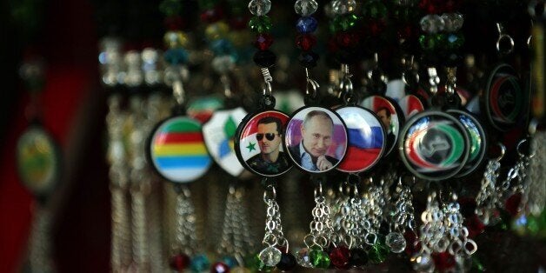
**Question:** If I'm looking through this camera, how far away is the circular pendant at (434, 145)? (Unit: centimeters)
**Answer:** 40.1 centimeters

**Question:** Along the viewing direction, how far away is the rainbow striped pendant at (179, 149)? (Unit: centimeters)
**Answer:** 47.5 centimeters

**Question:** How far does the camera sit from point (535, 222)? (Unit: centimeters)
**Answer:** 38.2 centimeters

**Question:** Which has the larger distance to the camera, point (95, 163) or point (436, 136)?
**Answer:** point (95, 163)

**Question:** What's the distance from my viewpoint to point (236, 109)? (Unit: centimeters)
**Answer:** 47.5 centimeters

